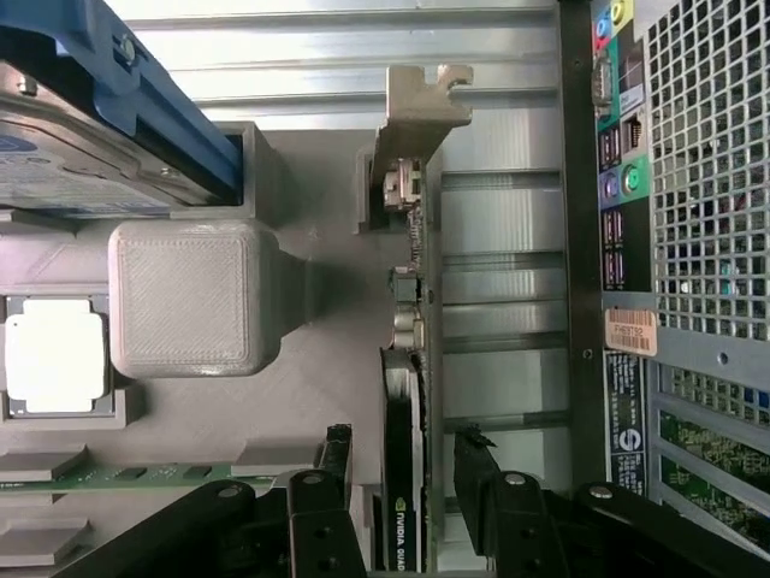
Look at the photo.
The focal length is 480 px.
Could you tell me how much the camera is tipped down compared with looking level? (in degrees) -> Approximately 86°.
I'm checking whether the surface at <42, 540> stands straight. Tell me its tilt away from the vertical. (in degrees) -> Approximately 5°.
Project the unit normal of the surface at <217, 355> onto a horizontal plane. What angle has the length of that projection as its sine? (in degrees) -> Approximately 6°.
